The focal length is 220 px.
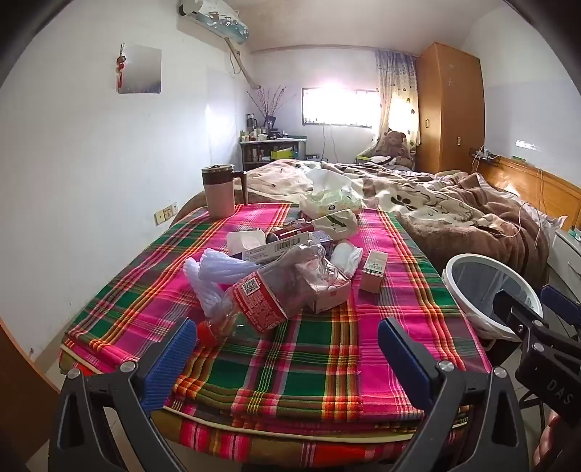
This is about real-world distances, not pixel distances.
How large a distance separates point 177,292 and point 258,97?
2.930 meters

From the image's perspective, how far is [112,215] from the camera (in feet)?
3.200

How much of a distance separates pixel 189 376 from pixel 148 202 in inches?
56.06

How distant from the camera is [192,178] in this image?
5.454 feet

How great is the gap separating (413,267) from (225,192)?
1.511 ft

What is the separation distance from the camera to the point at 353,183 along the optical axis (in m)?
1.007

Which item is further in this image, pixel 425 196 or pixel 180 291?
pixel 425 196

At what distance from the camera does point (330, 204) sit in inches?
19.42

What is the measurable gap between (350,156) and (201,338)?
110.79 inches

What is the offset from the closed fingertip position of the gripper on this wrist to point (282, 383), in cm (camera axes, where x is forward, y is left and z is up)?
(5.2, 0.5, -8.4)

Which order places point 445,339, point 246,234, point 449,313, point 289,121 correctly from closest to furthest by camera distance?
point 445,339
point 449,313
point 246,234
point 289,121

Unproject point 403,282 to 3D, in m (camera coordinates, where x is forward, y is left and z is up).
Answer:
(0.310, -0.177, -0.042)

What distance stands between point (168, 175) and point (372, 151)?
218.1 cm

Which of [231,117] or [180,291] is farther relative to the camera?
[231,117]

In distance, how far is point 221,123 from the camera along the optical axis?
190.6cm

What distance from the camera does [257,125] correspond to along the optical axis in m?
2.533

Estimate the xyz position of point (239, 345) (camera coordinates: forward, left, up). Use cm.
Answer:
(22.4, 5.3, -9.7)

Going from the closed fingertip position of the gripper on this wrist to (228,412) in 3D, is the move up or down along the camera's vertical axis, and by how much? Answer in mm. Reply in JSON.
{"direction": "down", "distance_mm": 100}

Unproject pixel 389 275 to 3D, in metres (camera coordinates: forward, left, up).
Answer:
(0.328, -0.160, -0.032)

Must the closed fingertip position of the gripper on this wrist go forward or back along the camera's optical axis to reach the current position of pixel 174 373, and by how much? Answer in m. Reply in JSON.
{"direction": "back", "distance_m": 0.052}

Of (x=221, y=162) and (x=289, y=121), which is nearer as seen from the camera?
(x=221, y=162)

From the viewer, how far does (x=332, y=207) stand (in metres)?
0.494

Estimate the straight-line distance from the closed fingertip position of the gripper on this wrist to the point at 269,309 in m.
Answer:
0.073

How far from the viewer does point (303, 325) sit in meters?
0.248

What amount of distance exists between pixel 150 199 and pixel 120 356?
1.395 metres

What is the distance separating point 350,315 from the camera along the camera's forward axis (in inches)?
10.20

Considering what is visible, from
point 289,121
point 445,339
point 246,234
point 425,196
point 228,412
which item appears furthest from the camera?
point 289,121
